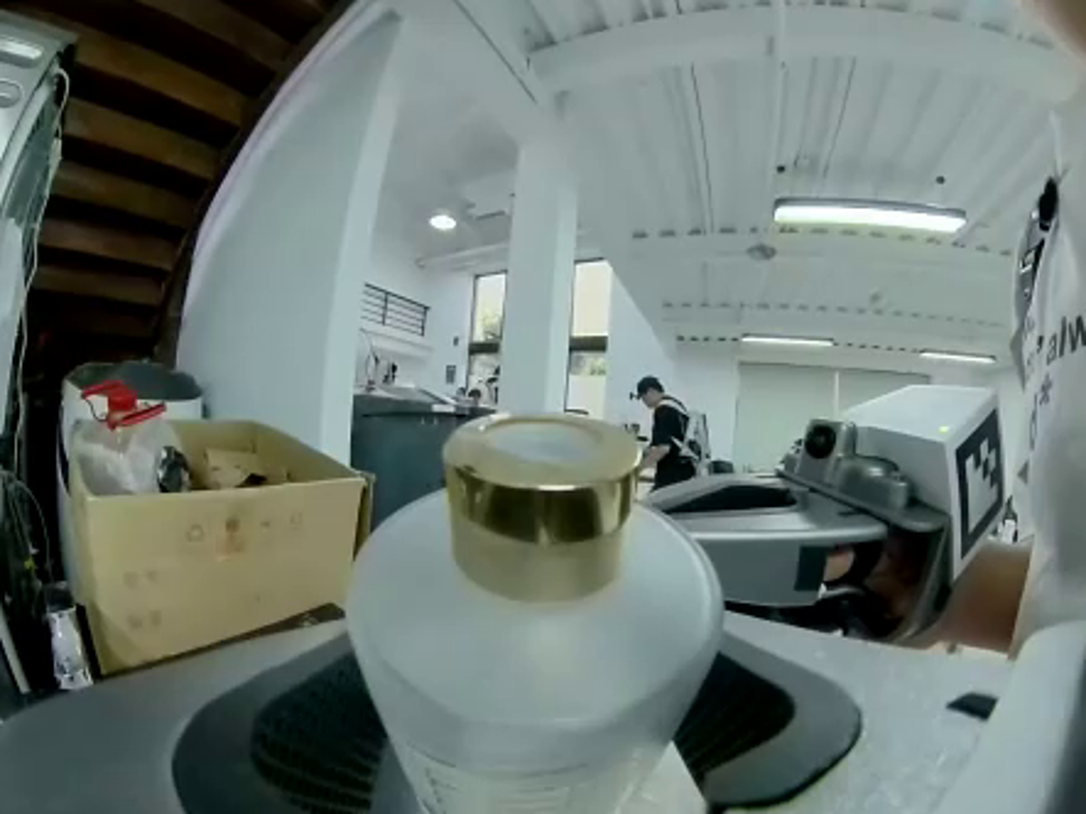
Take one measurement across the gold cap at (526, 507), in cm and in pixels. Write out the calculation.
Physical span ~ 3.5 cm
Edges: (452, 507), (628, 507)
Span in pixels = 628 - 452 = 176 px
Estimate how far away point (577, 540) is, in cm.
6.7
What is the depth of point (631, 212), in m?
2.69
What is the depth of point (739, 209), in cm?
236.0
